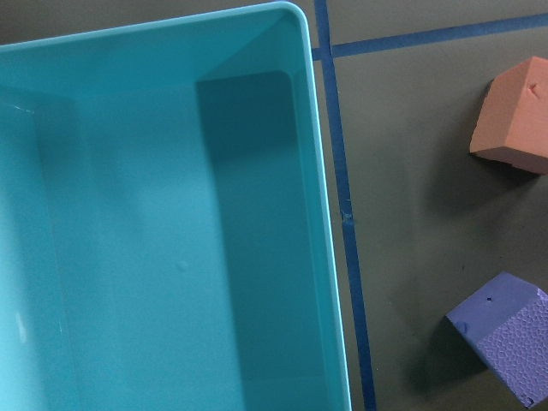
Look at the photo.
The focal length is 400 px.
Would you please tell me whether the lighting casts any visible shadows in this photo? Yes, there are shadows inside the bin and beside the blocks.
Say the depth of the teal box located at 171,213. (in cm) 34
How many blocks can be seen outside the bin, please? There are two blocks outside the bin.
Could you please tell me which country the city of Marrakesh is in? Morocco
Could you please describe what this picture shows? An empty teal bin sits on a grey surface marked with blue tape lines, with a salmon-coloured block and a purple block to its right.
